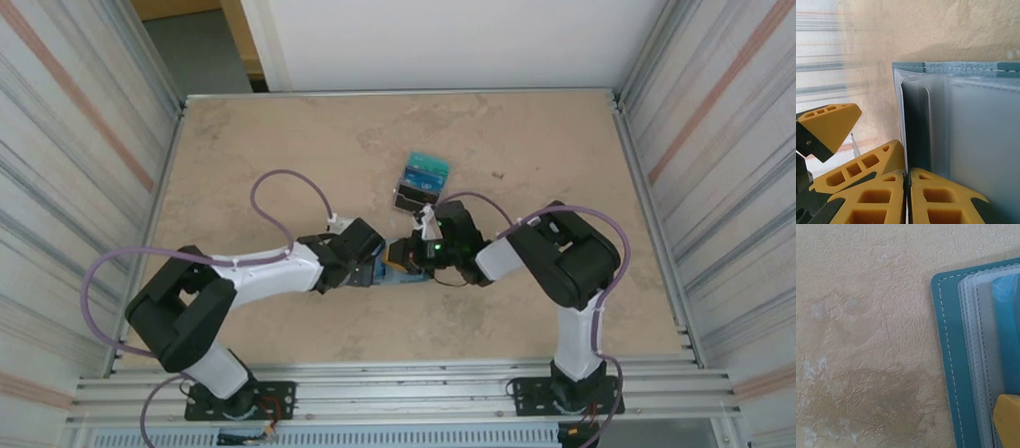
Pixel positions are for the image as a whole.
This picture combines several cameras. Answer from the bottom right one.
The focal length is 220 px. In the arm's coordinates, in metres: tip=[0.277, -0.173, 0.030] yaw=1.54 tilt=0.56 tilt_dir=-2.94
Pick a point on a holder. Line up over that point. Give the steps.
Holder: at (947, 362)
Spot straight below the gripper: (887, 398)
Offset right in the image ≈ 0.028 m
Offset up in the image ≈ 0.019 m
Image right, in the arm's axes = (cos(yaw), sin(yaw)) = (cos(1.54), sin(1.54)) = (0.031, 1.000)
Image up, in the arm's axes = (-sin(yaw), cos(yaw)) = (-1.000, 0.031)
Move = offset right · image right + offset up · image up = 0.028 · (0.031, 1.000) + 0.019 · (-1.000, 0.031) = (-0.018, 0.029) m
New position = tip + move = (0.277, -0.173) + (-0.018, 0.029) = (0.259, -0.144) m
Length of the move = √((-0.018)² + 0.029²) = 0.034 m
Already lined up (within 0.02 m)? 0.034 ≥ 0.02, so no
